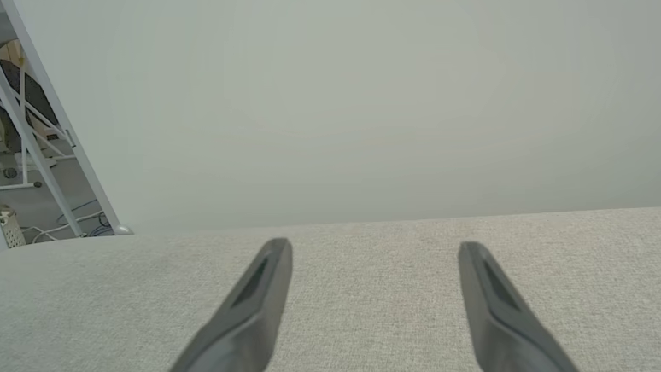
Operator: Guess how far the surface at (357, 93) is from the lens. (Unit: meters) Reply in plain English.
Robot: From the lens, the surface at (357, 93) is about 0.641 meters away.
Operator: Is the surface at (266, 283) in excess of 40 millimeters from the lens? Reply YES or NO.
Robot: YES
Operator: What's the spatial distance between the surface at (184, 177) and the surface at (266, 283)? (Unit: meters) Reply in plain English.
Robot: The surface at (266, 283) lies at a distance from the surface at (184, 177) of about 0.764 meters.
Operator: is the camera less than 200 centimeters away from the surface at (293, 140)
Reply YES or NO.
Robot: YES
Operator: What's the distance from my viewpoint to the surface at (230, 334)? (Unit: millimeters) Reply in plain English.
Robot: Relative to the camera, the surface at (230, 334) sits at a depth of 82 millimeters.
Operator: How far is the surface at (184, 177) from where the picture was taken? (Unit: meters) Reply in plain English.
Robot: The surface at (184, 177) appears at a camera distance of 0.814 meters.
